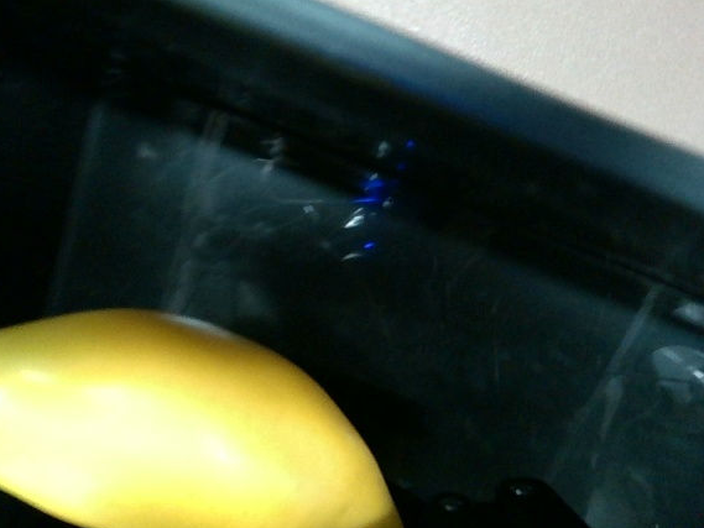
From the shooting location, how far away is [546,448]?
0.483 ft

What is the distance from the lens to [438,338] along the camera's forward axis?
0.14 metres

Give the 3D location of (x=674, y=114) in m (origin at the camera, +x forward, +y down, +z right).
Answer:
(0.129, -0.040, 0.087)

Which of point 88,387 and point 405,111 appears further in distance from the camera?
point 405,111

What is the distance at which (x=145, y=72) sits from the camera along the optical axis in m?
0.13

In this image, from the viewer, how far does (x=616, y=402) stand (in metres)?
0.14

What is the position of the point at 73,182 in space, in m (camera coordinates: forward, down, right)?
(0.139, -0.024, -0.081)

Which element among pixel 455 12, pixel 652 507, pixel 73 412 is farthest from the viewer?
pixel 652 507

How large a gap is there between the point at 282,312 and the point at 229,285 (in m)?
0.02

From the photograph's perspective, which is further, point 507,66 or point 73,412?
point 507,66

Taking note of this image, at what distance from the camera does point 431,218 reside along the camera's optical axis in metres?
0.14

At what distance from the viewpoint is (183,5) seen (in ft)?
0.41

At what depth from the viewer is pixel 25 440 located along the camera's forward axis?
0.274ft

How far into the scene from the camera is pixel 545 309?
0.14 m

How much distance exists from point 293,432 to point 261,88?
3.62 inches

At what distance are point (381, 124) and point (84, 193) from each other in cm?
8.9

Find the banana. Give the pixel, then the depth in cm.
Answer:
[162, 437], 8.4 cm

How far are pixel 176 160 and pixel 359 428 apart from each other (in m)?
0.10
